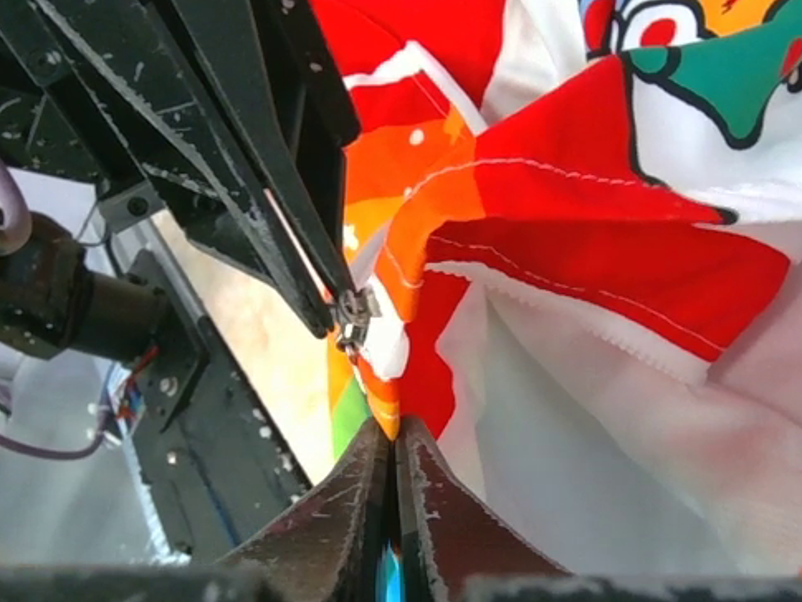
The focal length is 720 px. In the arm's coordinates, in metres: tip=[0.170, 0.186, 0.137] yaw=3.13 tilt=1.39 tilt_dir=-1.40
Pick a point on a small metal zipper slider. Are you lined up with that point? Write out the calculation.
Small metal zipper slider: at (354, 313)
Where the gripper would land if it went straight down: (680, 515)
Error right in the picture ≈ 0.002 m
Error up in the picture ≈ 0.022 m
Picture right, in the arm's axes = (cos(yaw), sin(yaw)) = (cos(3.13), sin(3.13)) = (-1.000, 0.012)
Picture up, in the arm's axes = (-sin(yaw), cos(yaw)) = (-0.012, -1.000)
Move = error right × picture right + error up × picture up = 0.002 × (-1.000, 0.012) + 0.022 × (-0.012, -1.000) = (-0.002, -0.022) m
Target = tip + move = (0.170, 0.186) + (-0.002, -0.022) = (0.168, 0.164) m
Length of the move = √((-0.002)² + (-0.022)²) = 0.022 m
Lined up (within 0.02 m)? 0.022 ≥ 0.02, so no
